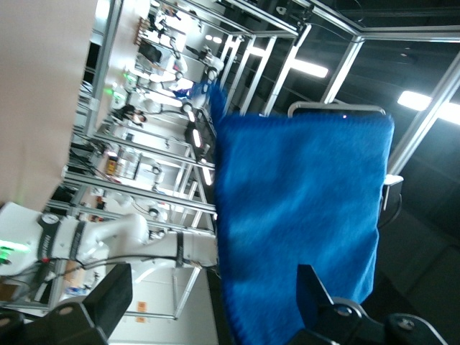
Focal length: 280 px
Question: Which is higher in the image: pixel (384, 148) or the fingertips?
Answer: Pixel (384, 148) is higher in the image.

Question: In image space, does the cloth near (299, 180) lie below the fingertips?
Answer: No.

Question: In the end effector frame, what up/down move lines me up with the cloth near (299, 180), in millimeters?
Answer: 59 mm up in the wrist view.

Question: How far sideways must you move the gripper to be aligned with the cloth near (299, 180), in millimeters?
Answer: That's 50 mm right.

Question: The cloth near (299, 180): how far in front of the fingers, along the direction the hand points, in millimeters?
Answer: Around 7 mm to go.

